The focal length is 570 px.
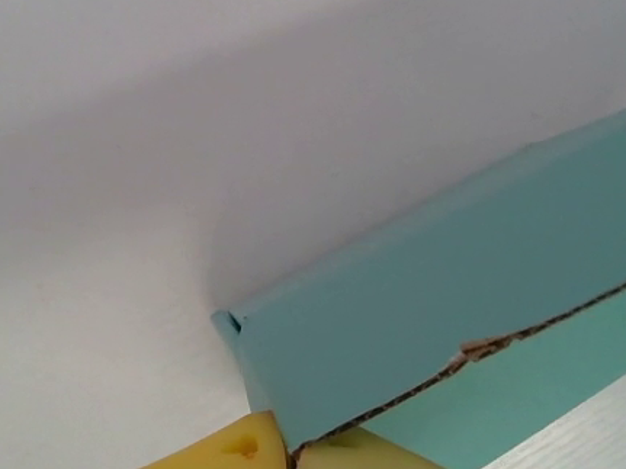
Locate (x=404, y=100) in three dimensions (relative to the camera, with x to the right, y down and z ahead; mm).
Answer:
(37, -54, 231)

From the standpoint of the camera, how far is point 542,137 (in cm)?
24.0

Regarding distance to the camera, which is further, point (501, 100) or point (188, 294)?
point (501, 100)

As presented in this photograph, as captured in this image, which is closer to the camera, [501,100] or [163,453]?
[163,453]

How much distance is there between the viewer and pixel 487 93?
237mm

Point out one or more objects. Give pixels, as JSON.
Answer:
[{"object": "paper box", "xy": [477, 278]}]

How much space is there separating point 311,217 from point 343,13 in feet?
0.272

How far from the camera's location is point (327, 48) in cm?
22.7

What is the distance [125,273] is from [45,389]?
5.1 cm

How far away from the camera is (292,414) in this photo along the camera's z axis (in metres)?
0.083

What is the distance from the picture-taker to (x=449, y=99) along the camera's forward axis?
0.769 feet

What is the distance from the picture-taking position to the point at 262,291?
219 millimetres

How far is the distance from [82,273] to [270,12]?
0.125m

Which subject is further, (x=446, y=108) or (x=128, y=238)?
(x=446, y=108)

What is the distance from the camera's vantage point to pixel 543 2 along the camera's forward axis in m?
0.243

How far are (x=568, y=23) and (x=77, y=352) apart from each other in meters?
0.239

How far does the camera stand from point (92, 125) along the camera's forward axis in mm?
211

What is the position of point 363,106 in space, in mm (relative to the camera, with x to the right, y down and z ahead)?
(20, -51, 228)
